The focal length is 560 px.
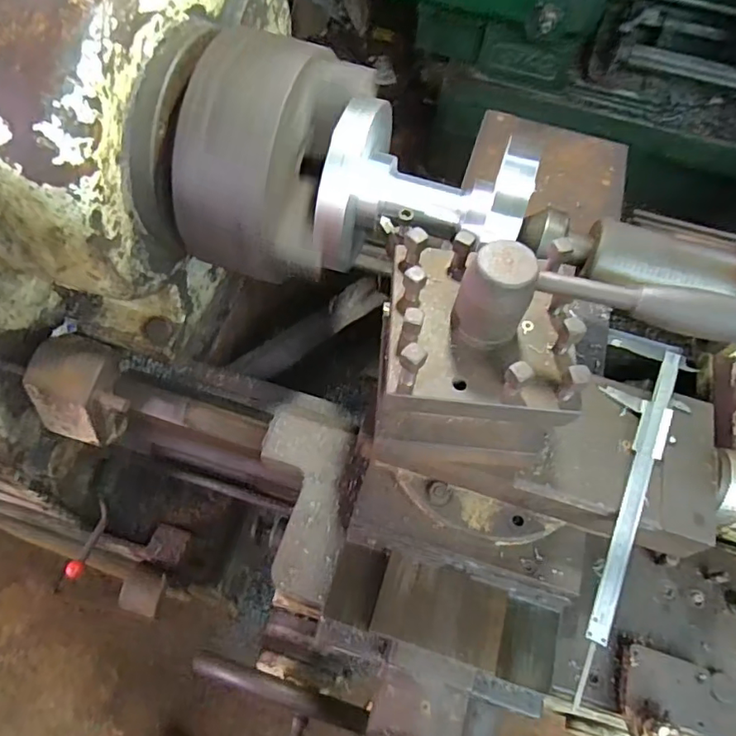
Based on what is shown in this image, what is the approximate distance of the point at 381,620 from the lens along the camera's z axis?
1.675ft

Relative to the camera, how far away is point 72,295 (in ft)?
2.279

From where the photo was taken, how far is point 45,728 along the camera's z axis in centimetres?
125.6

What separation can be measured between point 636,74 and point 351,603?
174.1 centimetres

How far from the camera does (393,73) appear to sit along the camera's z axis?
2499 mm

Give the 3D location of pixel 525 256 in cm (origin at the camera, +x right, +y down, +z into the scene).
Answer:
(10.3, -7.3, 36.3)

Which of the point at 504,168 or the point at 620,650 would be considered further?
the point at 620,650

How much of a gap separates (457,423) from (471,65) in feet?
5.247

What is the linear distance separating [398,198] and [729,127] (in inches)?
75.25

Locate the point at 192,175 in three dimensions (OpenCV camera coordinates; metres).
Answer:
(-0.150, -0.164, 0.474)

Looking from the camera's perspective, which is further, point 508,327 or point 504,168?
point 504,168

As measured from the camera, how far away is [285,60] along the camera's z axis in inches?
18.35

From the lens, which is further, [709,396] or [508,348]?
[709,396]

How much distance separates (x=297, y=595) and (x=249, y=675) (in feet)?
0.403

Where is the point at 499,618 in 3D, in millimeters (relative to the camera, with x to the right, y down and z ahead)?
(122, 233, 516)

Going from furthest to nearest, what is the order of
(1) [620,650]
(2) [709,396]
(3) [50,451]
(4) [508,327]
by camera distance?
1. (3) [50,451]
2. (2) [709,396]
3. (1) [620,650]
4. (4) [508,327]

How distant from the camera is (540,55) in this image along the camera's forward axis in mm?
1610

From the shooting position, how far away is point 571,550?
0.525 metres

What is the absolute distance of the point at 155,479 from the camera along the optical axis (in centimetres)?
101.6

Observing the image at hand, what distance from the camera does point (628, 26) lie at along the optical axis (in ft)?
5.060

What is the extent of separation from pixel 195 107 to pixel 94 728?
53.56 inches

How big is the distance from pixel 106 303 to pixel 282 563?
398 mm

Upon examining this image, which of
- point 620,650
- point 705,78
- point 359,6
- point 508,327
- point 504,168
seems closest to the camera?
point 508,327
